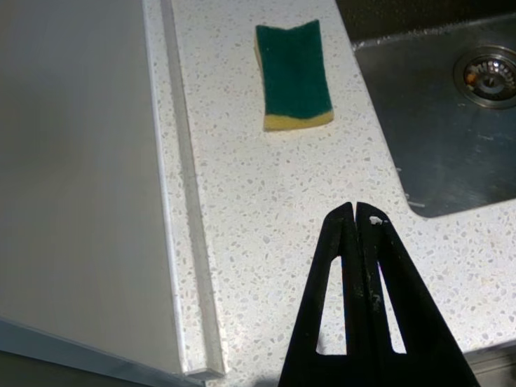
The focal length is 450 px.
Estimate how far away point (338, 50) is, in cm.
40.9
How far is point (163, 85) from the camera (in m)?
0.344
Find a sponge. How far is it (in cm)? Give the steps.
Location: (288, 46)
Opposite edges: (263, 78), (324, 72)
Size in the image = √((324 - 263)² + (78 - 72)²) = 61 px
Real size ≈ 5.2 cm
Depth = focal length × real size / size in the image = 450 × 5.2 / 61 = 38.4 cm
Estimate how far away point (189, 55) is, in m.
0.417
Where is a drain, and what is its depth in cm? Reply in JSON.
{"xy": [491, 73], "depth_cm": 67.5}
